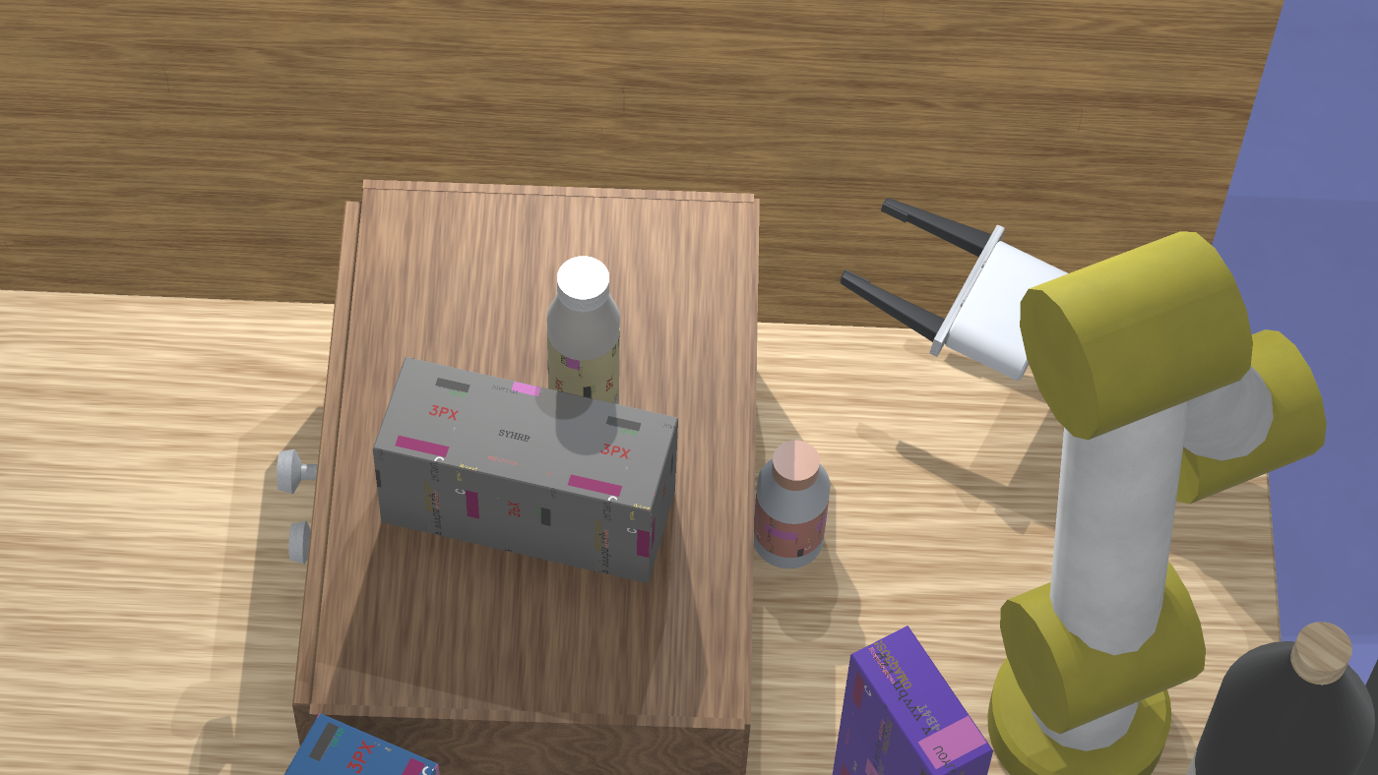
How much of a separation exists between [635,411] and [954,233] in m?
0.349

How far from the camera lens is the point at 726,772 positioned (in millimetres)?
1817

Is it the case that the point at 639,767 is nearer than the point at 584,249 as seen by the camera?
Yes

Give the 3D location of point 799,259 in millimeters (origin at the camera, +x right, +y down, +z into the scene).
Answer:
(87, -101, 2443)

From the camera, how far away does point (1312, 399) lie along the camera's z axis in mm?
1966

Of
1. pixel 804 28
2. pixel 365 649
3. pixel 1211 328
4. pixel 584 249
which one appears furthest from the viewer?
pixel 804 28

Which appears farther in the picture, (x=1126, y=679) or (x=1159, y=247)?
(x=1126, y=679)

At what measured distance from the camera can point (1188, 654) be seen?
1.850 m

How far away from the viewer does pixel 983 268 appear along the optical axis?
201.9cm

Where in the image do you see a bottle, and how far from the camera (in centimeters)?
(584, 332), 178.5 centimeters

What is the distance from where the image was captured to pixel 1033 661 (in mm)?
1861

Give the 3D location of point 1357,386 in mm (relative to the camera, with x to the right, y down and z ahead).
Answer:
(677, -1, 3134)

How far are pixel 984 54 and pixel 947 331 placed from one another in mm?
303

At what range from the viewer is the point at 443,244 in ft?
6.372

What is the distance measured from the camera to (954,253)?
242.9cm

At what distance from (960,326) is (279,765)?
51.6cm

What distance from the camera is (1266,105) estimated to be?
3.321 m

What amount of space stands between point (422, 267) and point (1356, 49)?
171.3cm
